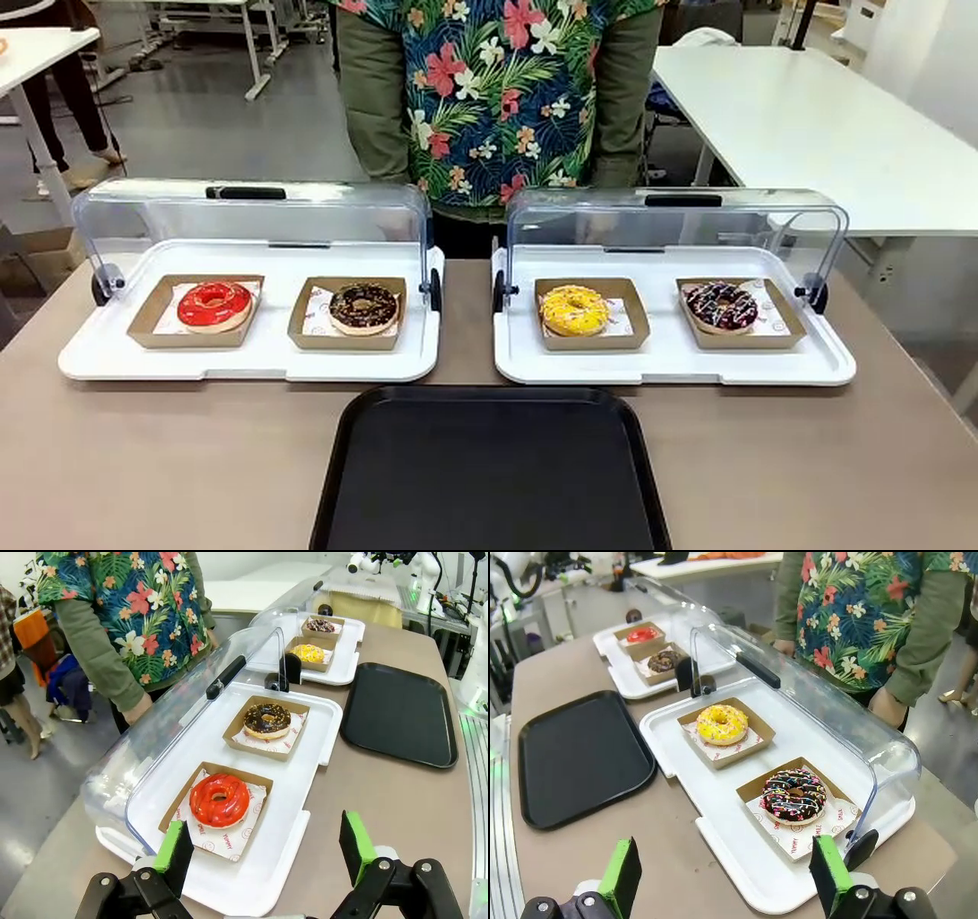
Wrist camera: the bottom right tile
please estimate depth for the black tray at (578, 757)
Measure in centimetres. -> 58 cm
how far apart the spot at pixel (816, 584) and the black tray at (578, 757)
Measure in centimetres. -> 64 cm
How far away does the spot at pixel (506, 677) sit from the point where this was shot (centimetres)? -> 225 cm
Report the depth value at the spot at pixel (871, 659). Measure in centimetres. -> 66 cm
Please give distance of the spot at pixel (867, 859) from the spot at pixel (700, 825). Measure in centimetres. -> 24 cm
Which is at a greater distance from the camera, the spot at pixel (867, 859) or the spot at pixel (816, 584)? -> The spot at pixel (816, 584)
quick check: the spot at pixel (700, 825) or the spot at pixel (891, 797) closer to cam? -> The spot at pixel (891, 797)
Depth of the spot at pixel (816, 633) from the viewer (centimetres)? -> 75 cm
